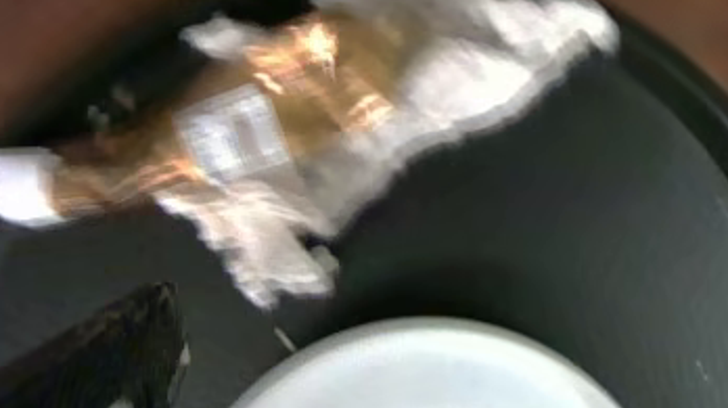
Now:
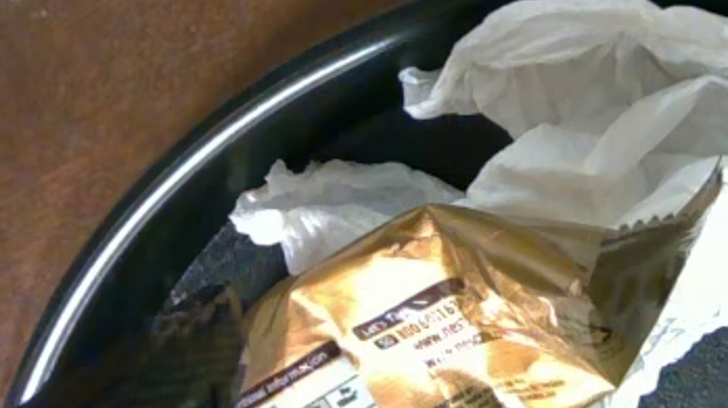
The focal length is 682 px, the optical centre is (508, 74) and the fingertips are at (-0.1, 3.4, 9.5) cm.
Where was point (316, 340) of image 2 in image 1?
[252, 81]
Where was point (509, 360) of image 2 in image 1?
[351, 93]
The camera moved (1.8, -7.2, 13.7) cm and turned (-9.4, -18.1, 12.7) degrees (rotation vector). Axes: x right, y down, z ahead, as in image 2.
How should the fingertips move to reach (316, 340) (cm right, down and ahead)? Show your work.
Same point in image 1: (252, 81)
Lens distortion: small
With the camera's turn undone = (252, 81) rotated by (9.4, 18.1, -12.7) degrees = (472, 2)
Parallax in y = 2 - 340 = -338 px
Pixels from centre = 2 - 74 = -72 px
Depth = (focal length * move down - pixels from centre * move ahead) / parallax = (682 * (-7.2) - (-72) * 13.7) / (-338) = (-4910.4 - (-986.4)) / (-338) = -3924 / (-338) = 11.6 cm
Right of the camera = (x - centre x) * depth / focal length = (316 - 508) * 11.6 / 682 = -3.3 cm
Down from the camera = (y - centre y) * depth / focal length = (340 - 74) * 11.6 / 682 = 4.5 cm
Offset = (right, down, depth) - fingertips = (-3.3, 4.5, 11.6) - (-0.1, 3.4, 9.5) = (-3.2, 1.1, 2.1) cm
Between the fingers? no
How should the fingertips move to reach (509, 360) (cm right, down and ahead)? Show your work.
Same point in image 1: (351, 93)
Lens distortion: small
With the camera's turn undone = (351, 93) rotated by (9.4, 18.1, -12.7) degrees = (563, -9)
Parallax in y = -9 - 360 = -369 px
Pixels from centre = -9 - 74 = -83 px
Depth = (focal length * move down - pixels from centre * move ahead) / parallax = (682 * (-7.2) - (-83) * 13.7) / (-369) = (-4910.4 - (-1137.1)) / (-369) = -3773.3 / (-369) = 10.2 cm
Right of the camera = (x - centre x) * depth / focal length = (509 - 508) * 10.2 / 682 = 0.0 cm
Down from the camera = (y - centre y) * depth / focal length = (360 - 74) * 10.2 / 682 = 4.3 cm
Offset = (right, down, depth) - fingertips = (0.0, 4.3, 10.2) - (-0.1, 3.4, 9.5) = (0.1, 0.9, 0.7) cm
Between the fingers? maybe
